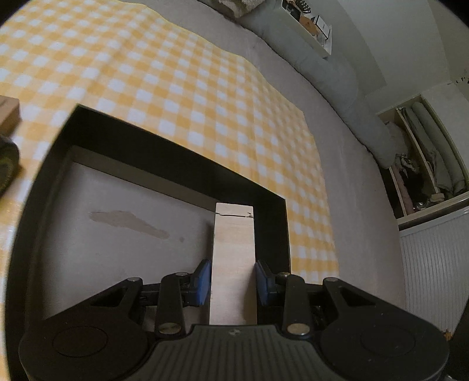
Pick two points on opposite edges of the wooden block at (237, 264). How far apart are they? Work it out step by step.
Real span ≈ 2.8 cm
Edges: (212, 264), (254, 264)
Span in the image = 254 − 212 = 42 px
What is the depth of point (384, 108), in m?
1.209
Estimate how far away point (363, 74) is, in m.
0.990
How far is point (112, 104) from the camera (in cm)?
19.1
